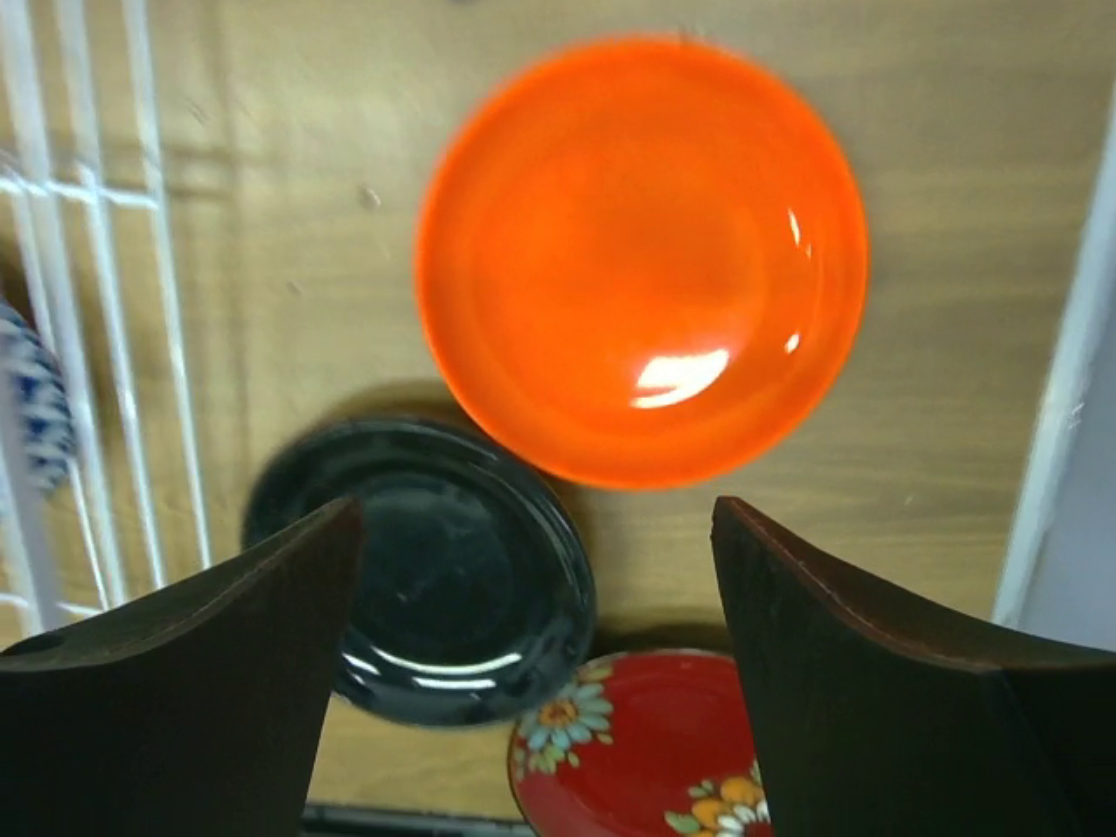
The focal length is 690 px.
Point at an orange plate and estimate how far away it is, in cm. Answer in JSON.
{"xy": [640, 279], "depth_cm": 24.2}
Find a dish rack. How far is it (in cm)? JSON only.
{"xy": [32, 183], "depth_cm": 25.7}
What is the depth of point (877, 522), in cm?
27.2
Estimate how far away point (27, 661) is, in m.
0.064
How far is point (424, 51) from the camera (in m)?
0.226
